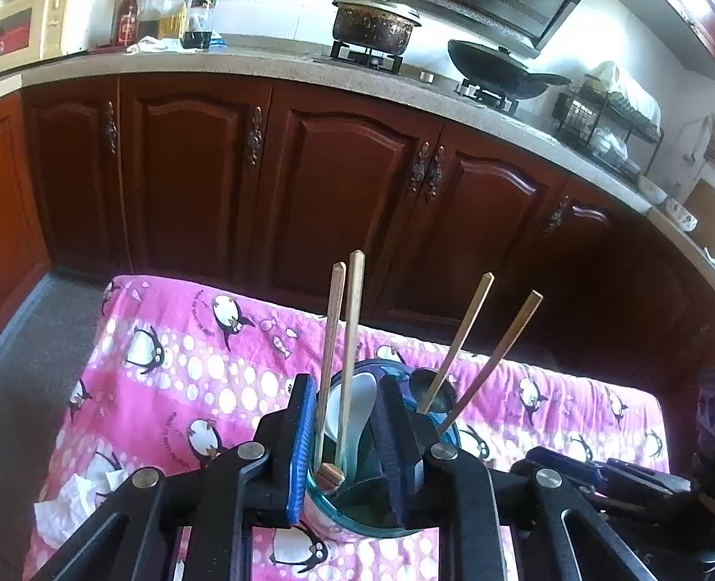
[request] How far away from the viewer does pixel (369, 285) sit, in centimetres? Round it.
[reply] About 105cm.
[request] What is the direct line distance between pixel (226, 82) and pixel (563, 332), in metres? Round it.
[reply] About 1.41m.
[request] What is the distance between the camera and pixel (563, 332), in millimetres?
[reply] About 1226mm.
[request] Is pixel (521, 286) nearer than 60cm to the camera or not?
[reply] No.
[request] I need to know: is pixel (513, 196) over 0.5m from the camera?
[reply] Yes.
